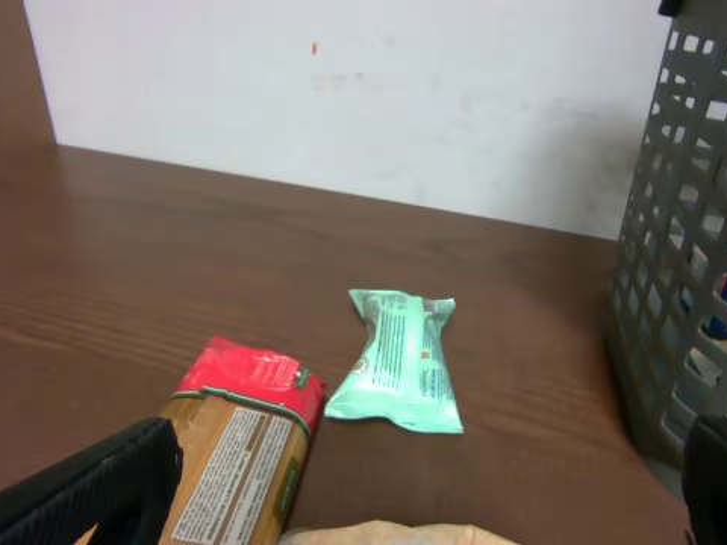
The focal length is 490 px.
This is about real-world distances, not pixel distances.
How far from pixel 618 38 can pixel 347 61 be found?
291 millimetres

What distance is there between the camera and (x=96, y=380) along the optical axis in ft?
1.11

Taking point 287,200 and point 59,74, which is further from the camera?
point 59,74

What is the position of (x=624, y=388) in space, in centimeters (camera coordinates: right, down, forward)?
(18.2, 8.1, 32.6)

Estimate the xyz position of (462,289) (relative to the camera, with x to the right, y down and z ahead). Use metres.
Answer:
(0.095, 0.017, 0.463)

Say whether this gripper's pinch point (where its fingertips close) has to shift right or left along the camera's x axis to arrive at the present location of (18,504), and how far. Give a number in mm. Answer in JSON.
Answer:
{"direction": "left", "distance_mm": 49}

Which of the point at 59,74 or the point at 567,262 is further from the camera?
the point at 59,74

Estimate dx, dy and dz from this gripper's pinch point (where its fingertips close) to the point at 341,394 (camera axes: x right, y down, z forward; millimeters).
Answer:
(-21, 43, 217)

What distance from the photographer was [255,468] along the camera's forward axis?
249mm

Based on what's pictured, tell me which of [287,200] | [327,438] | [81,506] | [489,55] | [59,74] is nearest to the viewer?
[81,506]

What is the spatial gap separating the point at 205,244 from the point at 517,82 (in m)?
0.37

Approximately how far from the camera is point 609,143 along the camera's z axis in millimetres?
529

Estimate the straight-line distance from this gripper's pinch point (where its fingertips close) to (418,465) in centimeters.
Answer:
21.3

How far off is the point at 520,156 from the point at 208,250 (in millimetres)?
360

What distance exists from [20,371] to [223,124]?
0.39 meters

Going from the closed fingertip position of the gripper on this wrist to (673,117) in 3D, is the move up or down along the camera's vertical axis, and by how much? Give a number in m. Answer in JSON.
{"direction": "up", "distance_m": 0.124}

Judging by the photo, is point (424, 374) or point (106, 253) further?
point (106, 253)

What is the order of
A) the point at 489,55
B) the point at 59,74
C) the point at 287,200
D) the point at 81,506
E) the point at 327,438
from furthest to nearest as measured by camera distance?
1. the point at 59,74
2. the point at 287,200
3. the point at 489,55
4. the point at 327,438
5. the point at 81,506

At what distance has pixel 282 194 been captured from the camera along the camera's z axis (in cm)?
62.3

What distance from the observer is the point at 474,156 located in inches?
22.72

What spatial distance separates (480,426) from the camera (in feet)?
1.05

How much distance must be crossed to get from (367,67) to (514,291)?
30.3 cm

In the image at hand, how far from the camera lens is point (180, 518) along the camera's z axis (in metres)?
0.09

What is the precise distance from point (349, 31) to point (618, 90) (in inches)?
11.83

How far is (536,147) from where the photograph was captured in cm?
55.3

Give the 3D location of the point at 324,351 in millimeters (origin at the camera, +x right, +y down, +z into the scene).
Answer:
(-28, 60, 374)

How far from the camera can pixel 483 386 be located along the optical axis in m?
0.35
